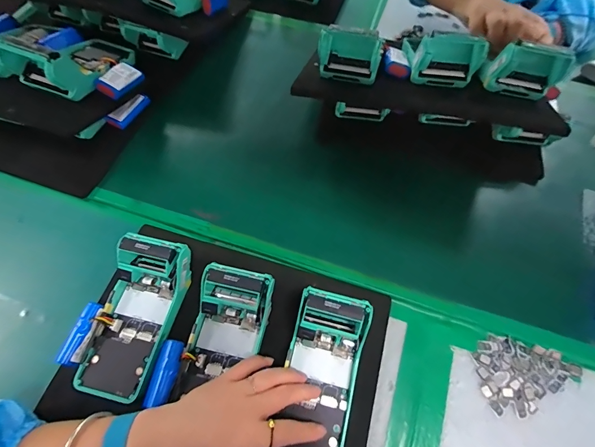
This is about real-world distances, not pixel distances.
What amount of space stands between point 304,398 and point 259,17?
70.7 centimetres

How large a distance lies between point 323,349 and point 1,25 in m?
0.69

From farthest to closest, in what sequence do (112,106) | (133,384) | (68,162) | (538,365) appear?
(68,162) → (112,106) → (538,365) → (133,384)

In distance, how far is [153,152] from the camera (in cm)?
52.0

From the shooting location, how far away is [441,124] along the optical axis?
51.7cm

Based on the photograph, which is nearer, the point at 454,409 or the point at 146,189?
the point at 454,409

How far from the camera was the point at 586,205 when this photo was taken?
0.48 meters

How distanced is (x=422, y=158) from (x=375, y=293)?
0.24 metres

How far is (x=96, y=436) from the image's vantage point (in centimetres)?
29.5

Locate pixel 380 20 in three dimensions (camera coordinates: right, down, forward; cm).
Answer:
(17.8, -43.4, 69.9)

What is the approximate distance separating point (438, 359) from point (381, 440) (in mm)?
114

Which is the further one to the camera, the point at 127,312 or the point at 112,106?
the point at 112,106

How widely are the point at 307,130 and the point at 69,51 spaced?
1.231 ft

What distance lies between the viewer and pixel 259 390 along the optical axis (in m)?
0.32

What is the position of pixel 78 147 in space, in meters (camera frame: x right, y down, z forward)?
(-0.339, -0.117, 0.508)

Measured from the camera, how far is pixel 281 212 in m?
0.52

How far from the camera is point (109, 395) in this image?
34.5cm

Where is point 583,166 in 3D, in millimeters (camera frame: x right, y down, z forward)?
(459, -92, 524)

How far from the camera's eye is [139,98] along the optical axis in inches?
20.38

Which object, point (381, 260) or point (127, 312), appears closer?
point (127, 312)

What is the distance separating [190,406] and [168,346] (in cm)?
7.2

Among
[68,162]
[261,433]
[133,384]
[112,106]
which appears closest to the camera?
[261,433]

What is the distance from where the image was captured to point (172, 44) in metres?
0.57
